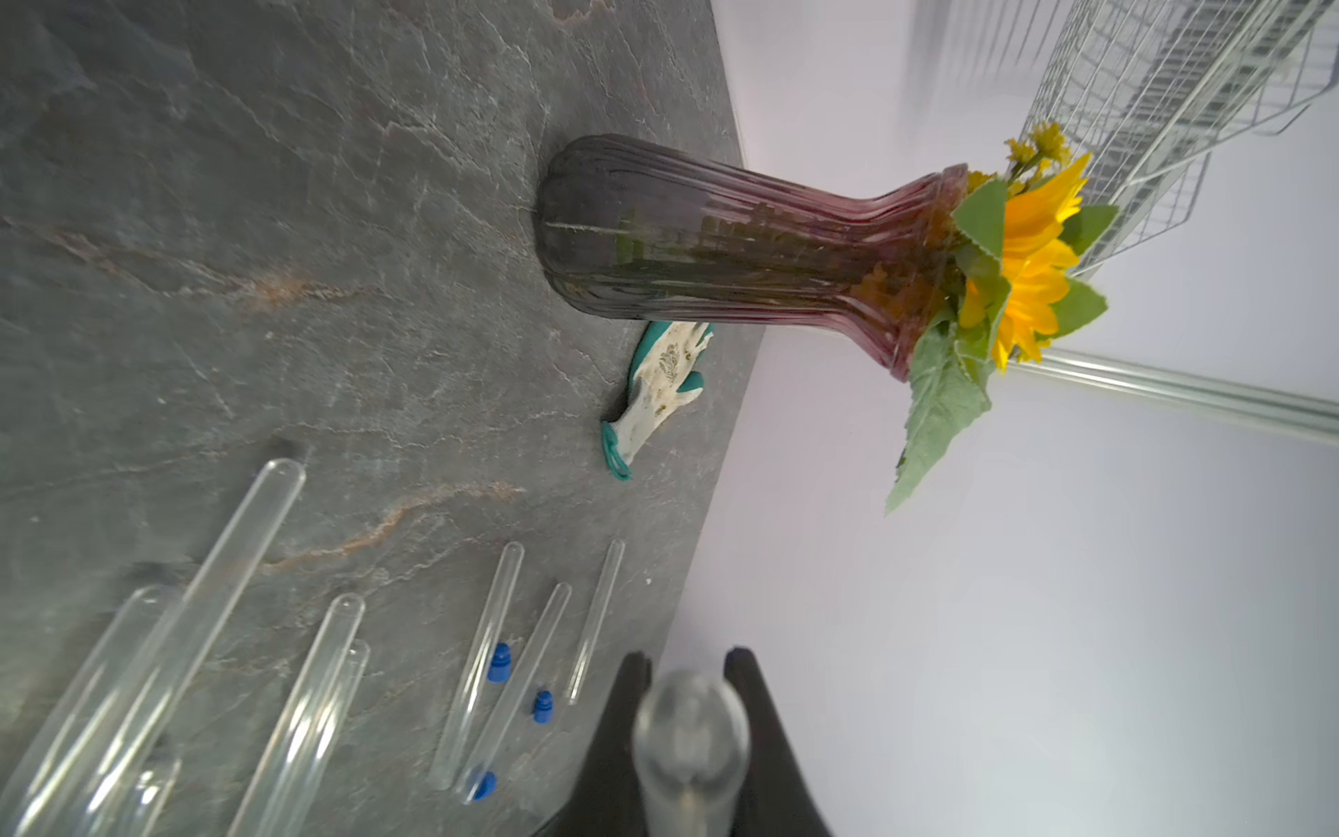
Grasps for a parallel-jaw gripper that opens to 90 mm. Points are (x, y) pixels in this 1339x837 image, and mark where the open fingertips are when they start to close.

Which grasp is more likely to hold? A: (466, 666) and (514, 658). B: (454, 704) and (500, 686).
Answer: A

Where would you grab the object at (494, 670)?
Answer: [[476, 709], [510, 613]]

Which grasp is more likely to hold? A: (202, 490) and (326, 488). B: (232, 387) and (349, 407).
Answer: A

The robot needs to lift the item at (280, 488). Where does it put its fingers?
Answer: [[213, 494], [319, 488]]

